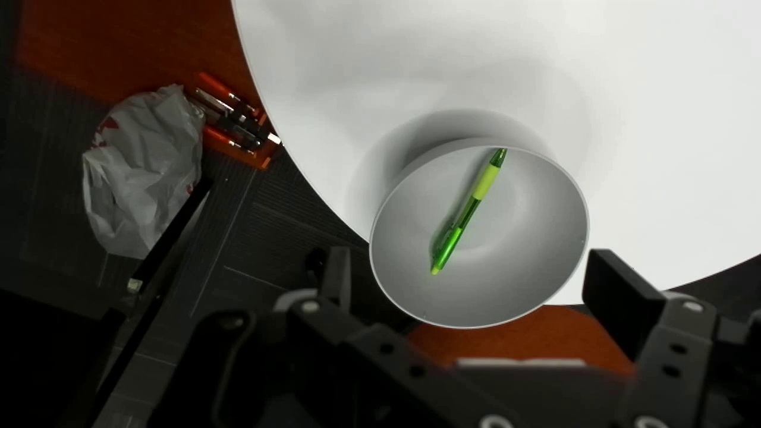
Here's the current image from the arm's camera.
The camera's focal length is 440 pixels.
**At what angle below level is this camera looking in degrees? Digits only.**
61

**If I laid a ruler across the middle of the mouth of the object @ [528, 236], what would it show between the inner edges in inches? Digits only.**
6.0

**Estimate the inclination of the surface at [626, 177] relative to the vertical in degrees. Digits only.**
90

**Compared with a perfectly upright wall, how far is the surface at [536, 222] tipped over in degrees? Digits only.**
36

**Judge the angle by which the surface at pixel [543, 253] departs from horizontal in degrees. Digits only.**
67

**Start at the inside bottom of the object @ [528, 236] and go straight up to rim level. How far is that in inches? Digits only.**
2.3

